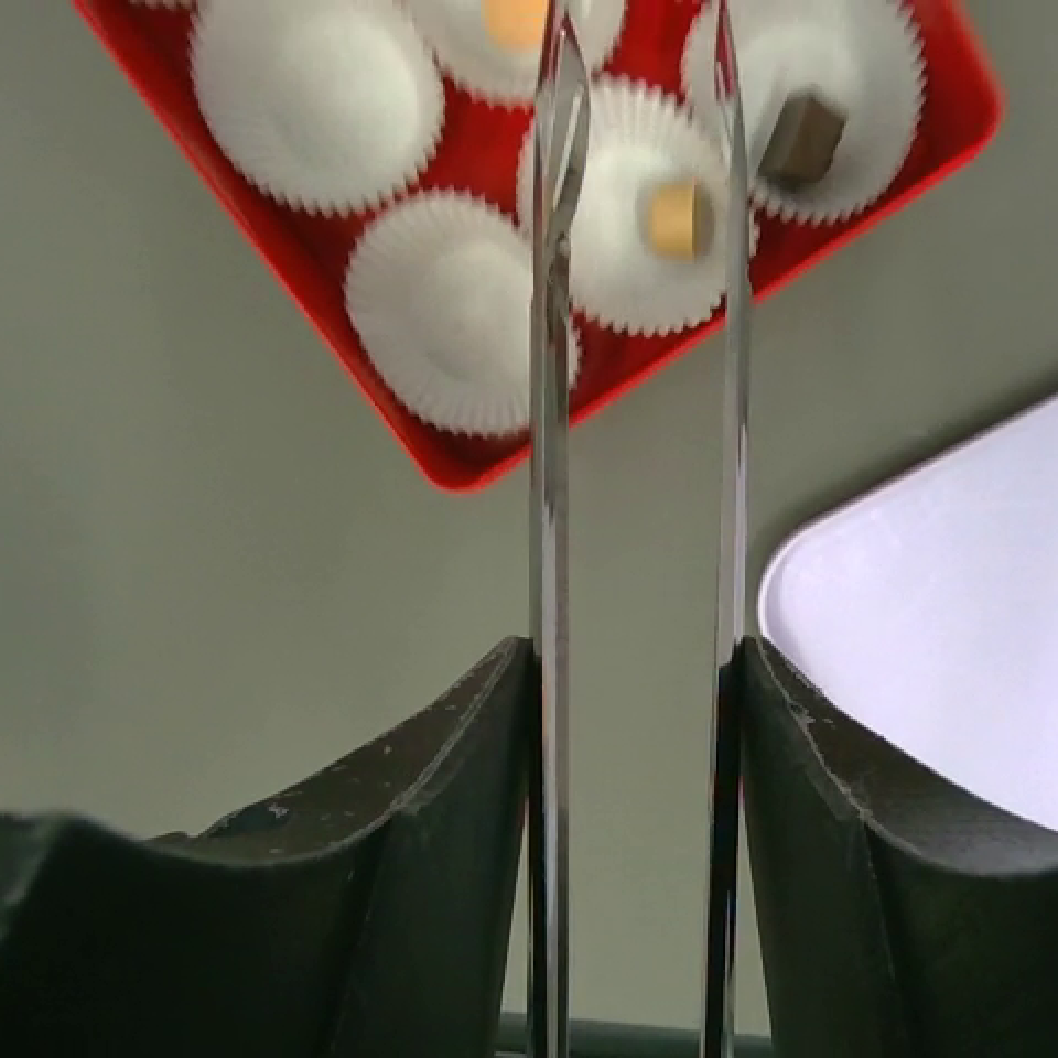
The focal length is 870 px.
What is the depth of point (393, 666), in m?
0.335
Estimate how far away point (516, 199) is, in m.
0.277
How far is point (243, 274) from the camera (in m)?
0.297
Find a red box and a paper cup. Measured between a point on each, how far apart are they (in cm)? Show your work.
Red box: at (307, 247), depth ≈ 27.7 cm
Paper cup: at (320, 98), depth ≈ 26.6 cm
Gap across the image ≈ 4.4 cm
Depth gap = 27.7 − 26.6 = 1.1 cm
Straight-line distance = √(gap across the image² + depth gap²) = √(4.4² + 1.1²) = 4.5 cm
